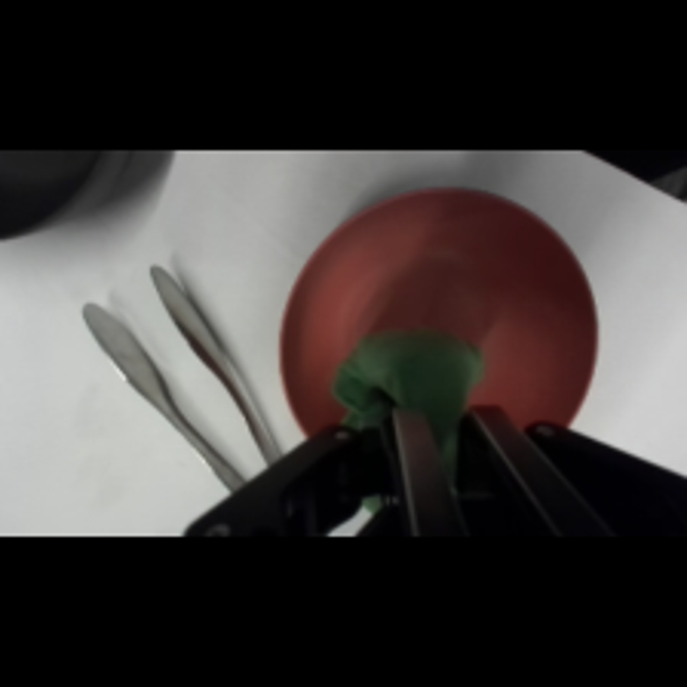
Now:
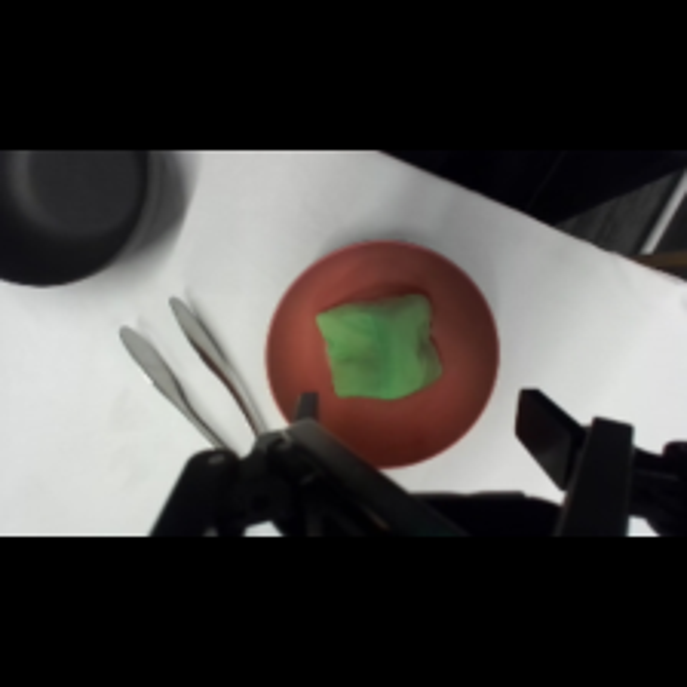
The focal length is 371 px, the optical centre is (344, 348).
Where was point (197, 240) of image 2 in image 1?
[188, 190]
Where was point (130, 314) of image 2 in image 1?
[98, 287]
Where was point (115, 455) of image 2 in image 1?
[81, 469]
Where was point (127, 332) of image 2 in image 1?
[94, 312]
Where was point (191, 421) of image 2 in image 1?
[179, 429]
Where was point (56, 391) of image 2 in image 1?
[3, 386]
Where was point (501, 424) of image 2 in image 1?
hidden
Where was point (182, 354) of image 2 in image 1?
[167, 342]
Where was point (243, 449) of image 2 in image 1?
[245, 464]
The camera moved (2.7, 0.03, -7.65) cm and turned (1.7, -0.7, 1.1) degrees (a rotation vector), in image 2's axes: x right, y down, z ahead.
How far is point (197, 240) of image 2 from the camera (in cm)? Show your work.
In image 1: (188, 190)
Lens distortion: small
Corrected for the turn = (188, 190) rotated by (-1.7, 0.7, -1.1) degrees = (192, 207)
Parallax in y = 207 − 240 = -33 px
Pixels from centre = 207 − 348 = -141 px
Depth = (focal length × move down − pixels from centre × move ahead) ÷ parallax = (371 × 0.03 − (-141) × (-7.65)) ÷ (-33) = (11.13 − 1078.65) ÷ (-33) = -1067.52 ÷ (-33) = 32.3 cm
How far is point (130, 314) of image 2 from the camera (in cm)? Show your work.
In image 1: (98, 287)
Lens distortion: small
Corrected for the turn = (98, 287) rotated by (-1.7, 0.7, -1.1) degrees = (104, 303)
Parallax in x = 104 − 130 = -26 px
Pixels from centre = 104 − 344 = -240 px
Depth = (focal length × move right − pixels from centre × move ahead) ÷ parallax = (371 × 2.7 − (-240) × (-7.65)) ÷ (-26) = (1001.7 − 1836) ÷ (-26) = -834.3 ÷ (-26) = 32.1 cm
